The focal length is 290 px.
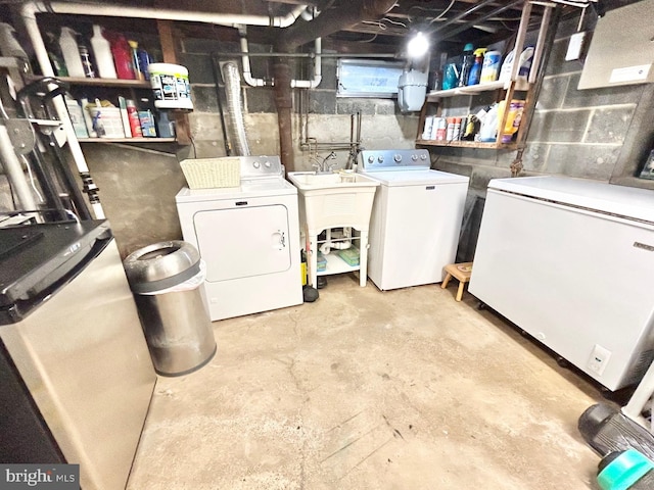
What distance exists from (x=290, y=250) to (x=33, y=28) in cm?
195

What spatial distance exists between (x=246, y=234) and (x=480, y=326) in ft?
5.90

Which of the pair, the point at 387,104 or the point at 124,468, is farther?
the point at 387,104

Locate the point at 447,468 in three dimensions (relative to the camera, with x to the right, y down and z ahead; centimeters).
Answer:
(50, 94, 121)

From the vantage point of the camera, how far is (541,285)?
1702mm

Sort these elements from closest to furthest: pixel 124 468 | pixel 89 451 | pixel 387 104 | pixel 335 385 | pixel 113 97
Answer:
pixel 89 451 < pixel 124 468 < pixel 335 385 < pixel 113 97 < pixel 387 104

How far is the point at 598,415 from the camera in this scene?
129cm

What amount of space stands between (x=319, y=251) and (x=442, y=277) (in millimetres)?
1160

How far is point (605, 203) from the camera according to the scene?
1.35 metres

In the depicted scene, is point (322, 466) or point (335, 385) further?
point (335, 385)

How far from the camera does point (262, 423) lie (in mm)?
1403

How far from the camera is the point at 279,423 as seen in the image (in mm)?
1402

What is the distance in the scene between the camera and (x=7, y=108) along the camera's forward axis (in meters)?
1.69

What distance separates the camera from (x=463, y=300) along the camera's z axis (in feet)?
7.95

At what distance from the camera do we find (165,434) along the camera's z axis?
1362 millimetres

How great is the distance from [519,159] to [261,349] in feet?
7.73

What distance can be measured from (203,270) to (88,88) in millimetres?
1627

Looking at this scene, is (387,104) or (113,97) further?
(387,104)

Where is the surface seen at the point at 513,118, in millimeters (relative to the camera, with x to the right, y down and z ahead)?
(1344, -909, 2080)

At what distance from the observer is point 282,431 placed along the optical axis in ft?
4.48

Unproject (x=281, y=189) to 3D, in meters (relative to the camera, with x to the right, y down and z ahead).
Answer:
(-0.31, -0.38, 1.99)

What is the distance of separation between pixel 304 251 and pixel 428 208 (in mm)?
1089

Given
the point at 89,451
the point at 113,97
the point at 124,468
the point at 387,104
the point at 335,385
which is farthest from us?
the point at 387,104
